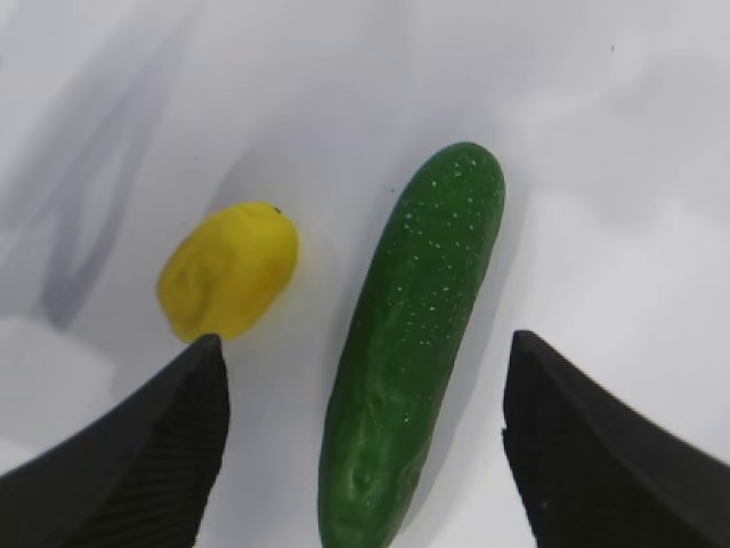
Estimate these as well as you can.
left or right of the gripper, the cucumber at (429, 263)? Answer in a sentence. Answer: I'd say right.
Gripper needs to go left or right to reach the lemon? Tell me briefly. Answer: Left, I think.
